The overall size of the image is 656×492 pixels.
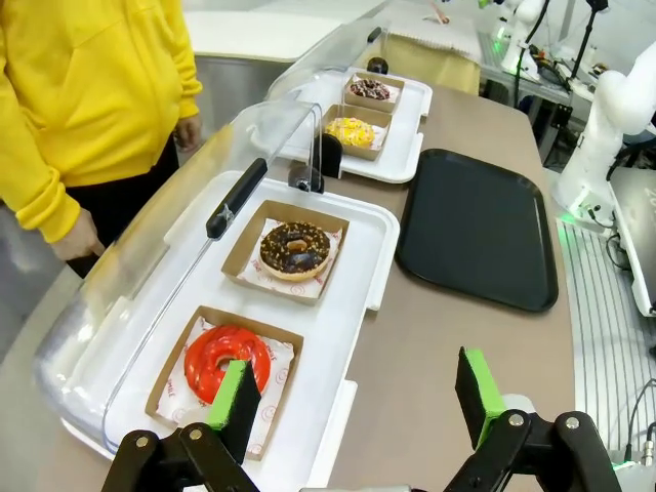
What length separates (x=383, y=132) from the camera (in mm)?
735

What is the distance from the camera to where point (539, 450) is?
8.1 cm

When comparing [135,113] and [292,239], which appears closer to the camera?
[292,239]

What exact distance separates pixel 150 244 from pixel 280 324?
0.204m

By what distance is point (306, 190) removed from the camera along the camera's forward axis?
550 millimetres

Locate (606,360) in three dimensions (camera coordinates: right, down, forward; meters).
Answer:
(0.560, 0.219, 0.575)

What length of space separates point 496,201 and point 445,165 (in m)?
0.125

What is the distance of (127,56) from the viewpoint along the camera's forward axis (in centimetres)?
47.8

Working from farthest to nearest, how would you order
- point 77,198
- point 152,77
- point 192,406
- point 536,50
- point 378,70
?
point 536,50 > point 378,70 > point 77,198 > point 152,77 > point 192,406

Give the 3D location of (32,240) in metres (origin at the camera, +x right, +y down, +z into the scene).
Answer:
(-1.423, -0.054, 1.388)

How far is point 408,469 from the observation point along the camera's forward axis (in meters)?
0.337

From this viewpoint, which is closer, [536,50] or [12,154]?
[12,154]

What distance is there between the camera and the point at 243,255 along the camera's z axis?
0.485 meters

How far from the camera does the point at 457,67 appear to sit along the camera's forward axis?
1.503 meters

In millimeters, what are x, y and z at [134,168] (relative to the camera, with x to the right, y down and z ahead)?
(-373, -160, 640)

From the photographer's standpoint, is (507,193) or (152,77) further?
(507,193)

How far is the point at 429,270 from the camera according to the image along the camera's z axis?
0.515 metres

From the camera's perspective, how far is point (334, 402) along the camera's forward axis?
36.2cm

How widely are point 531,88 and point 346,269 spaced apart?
1.716 metres

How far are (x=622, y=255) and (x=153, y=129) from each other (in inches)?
45.53

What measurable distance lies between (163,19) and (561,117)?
2.028 m

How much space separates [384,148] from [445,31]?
4.647ft

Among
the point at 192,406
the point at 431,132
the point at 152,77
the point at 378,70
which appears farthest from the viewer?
the point at 378,70
